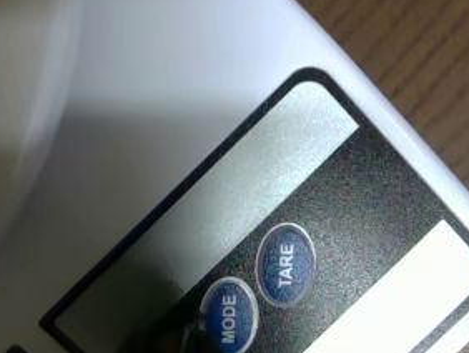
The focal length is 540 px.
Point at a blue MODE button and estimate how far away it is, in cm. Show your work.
Location: (227, 318)
Edge pixels: (212, 286), (252, 342)
Size in the image = √((252 - 212)² + (342 - 286)²) = 69 px
Physical size ≈ 1.3 cm
Distance from the camera = focal length × physical size / size in the image = 540 × 1.3 / 69 = 10.2 cm
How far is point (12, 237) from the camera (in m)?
0.10
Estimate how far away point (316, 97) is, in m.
0.10
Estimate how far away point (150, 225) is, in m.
0.10
